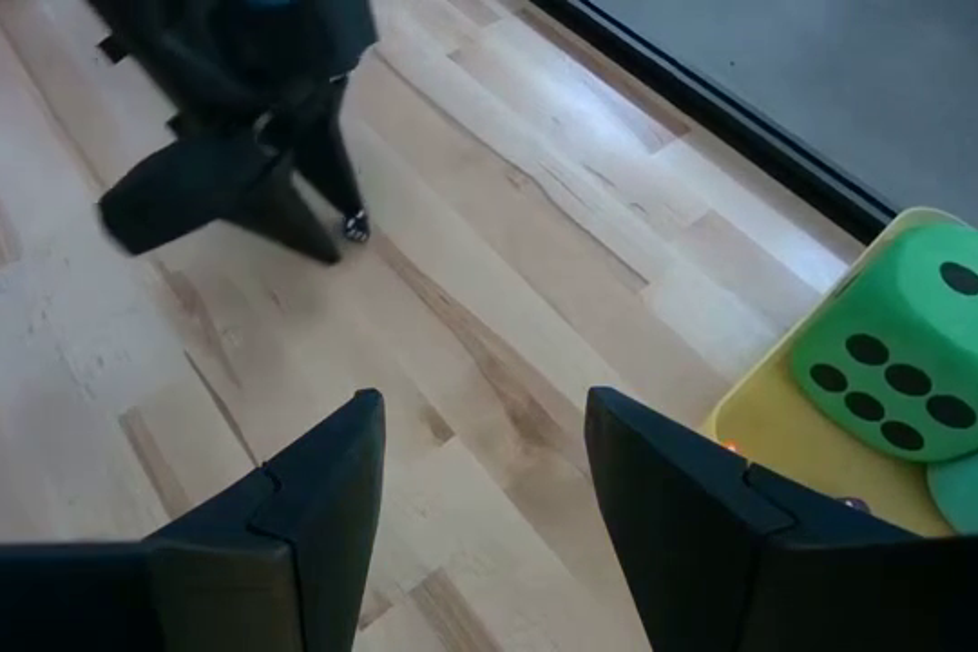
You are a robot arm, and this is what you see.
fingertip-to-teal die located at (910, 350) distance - 8.9 inches.
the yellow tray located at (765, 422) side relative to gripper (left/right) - Right.
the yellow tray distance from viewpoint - 11.7 inches.
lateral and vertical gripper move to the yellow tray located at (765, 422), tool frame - 6.0 inches to the right and 3.8 inches down.
